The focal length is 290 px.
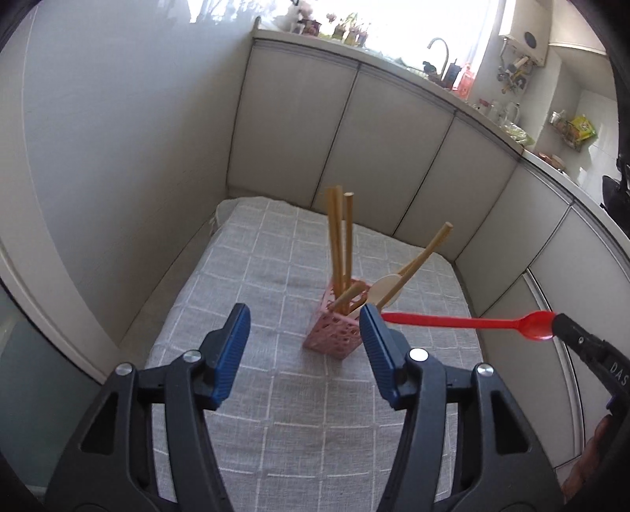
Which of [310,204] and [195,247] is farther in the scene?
[310,204]

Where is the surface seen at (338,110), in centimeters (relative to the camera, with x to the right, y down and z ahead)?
(12.1, -47.9, 75.4)

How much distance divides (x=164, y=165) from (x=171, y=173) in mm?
44

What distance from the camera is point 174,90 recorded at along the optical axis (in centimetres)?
40.9

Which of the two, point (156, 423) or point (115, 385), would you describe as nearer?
point (115, 385)

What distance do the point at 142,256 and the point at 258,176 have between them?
579 mm

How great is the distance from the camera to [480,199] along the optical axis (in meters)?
0.85

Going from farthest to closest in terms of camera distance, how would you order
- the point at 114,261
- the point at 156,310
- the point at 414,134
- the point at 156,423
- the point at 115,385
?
1. the point at 414,134
2. the point at 156,310
3. the point at 114,261
4. the point at 156,423
5. the point at 115,385

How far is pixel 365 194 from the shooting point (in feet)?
3.09

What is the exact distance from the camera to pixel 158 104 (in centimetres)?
38.5

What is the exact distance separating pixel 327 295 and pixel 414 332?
22.6cm

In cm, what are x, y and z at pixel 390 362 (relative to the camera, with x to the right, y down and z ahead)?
(2.8, 3.7, 6.9)

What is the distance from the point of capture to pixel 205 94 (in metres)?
0.54

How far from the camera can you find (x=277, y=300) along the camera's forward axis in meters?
0.37

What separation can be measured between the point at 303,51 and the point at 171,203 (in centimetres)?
65.7

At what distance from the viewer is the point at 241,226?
0.47m

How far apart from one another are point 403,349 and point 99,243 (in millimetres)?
515

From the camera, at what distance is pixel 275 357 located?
29.6cm

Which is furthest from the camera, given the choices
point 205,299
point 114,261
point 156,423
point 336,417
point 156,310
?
point 156,310

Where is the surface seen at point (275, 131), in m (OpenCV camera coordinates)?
(-0.103, -0.431, 0.833)

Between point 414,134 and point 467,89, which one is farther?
point 467,89

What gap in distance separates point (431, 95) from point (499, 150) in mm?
382

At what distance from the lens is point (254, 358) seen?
28.5cm
